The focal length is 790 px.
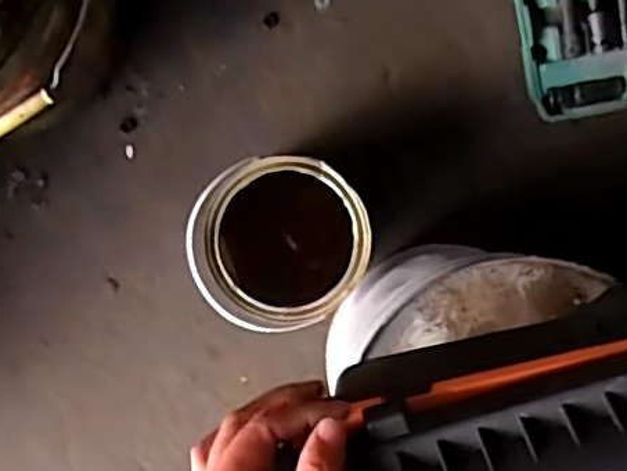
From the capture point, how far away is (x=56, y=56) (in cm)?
66.6

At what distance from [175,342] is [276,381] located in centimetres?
12.6

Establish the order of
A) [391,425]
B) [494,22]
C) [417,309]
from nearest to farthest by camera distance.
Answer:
1. [391,425]
2. [417,309]
3. [494,22]

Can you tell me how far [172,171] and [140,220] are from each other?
68 mm

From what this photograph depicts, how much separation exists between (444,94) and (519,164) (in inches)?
4.61

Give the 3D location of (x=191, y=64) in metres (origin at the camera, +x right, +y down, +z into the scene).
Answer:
(-0.140, -0.197, 0.904)

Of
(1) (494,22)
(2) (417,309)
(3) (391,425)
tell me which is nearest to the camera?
(3) (391,425)

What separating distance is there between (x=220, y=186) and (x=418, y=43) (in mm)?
310

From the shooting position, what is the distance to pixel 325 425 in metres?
0.38

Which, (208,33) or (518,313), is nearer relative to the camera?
(518,313)

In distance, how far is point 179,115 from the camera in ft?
2.97

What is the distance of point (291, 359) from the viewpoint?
0.92 metres

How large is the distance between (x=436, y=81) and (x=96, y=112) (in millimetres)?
388

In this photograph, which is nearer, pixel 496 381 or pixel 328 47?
pixel 496 381

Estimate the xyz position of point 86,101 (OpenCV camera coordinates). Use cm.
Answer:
(-25.5, -15.0, 87.8)

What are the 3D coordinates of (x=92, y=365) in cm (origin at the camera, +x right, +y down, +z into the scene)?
(-26.1, 15.3, 92.3)

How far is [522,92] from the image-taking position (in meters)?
0.90

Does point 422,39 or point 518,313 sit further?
point 422,39

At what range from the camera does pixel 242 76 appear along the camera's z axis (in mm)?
907

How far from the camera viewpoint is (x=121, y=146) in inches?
35.27

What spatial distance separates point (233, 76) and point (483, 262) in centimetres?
43.9

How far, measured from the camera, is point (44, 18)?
23.75 inches

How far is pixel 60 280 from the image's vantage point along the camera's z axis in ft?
2.99
